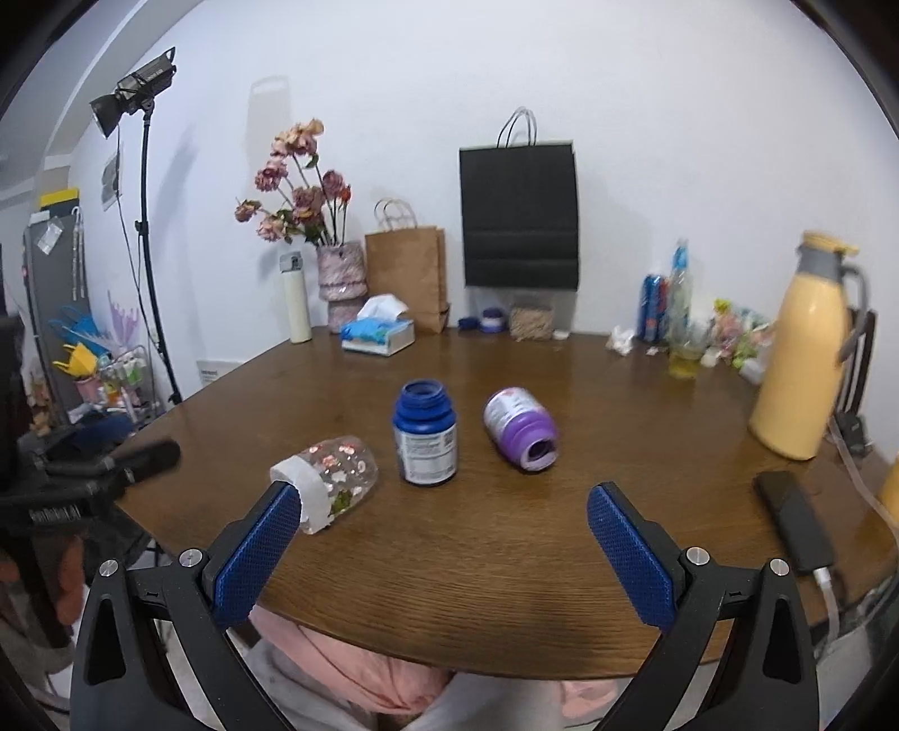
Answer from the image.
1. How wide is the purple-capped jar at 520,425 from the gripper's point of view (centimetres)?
6.3
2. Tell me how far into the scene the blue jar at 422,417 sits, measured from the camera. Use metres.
0.315
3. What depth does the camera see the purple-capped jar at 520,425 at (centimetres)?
34.3
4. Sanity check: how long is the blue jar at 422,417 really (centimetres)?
10.7
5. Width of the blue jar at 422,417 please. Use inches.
2.3
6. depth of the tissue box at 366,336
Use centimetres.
70.8
